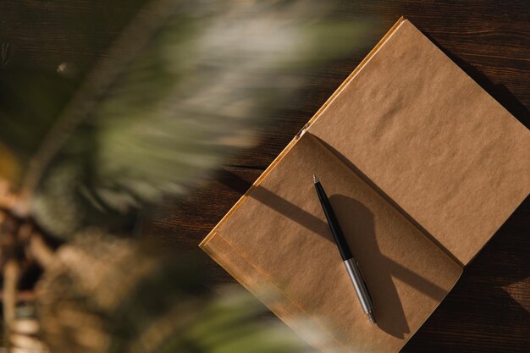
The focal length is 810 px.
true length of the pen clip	4.2 cm
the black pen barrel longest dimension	6.8 cm
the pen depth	66.1 cm
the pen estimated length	13.0 cm
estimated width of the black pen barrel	0.8 cm
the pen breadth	0.9 cm
